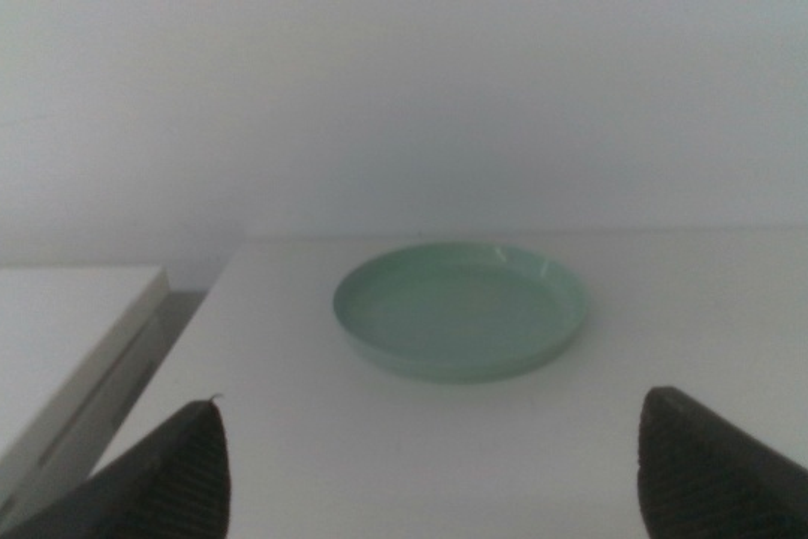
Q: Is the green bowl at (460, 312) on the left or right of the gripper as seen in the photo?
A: right
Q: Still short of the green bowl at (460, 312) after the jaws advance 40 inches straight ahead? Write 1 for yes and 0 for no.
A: 0
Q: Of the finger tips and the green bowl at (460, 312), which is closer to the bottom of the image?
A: the finger tips
